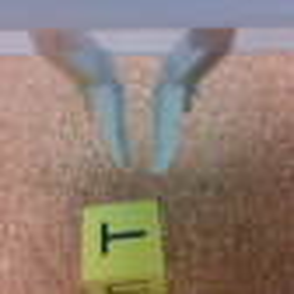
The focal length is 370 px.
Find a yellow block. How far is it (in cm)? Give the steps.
Location: (124, 250)
Edges: (85, 246), (159, 246)
Size in pixels = 159 − 85 = 74 px
True size ≈ 3.2 cm
Distance from the camera = focal length × true size ÷ size in pixels = 370 × 3.2 ÷ 74 = 16.0 cm
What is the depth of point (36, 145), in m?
0.240
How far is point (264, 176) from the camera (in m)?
0.213
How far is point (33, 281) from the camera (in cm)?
18.8
